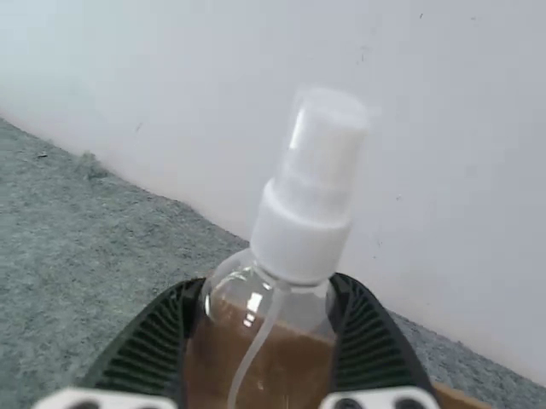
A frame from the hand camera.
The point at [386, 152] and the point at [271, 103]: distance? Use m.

0.097 metres

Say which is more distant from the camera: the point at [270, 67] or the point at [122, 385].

The point at [270, 67]

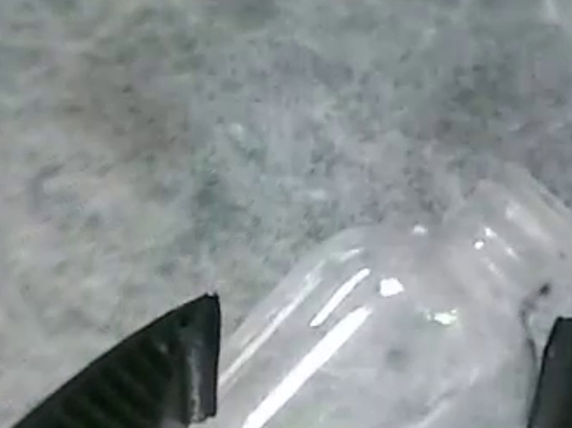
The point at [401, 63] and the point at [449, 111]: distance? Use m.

0.011 metres

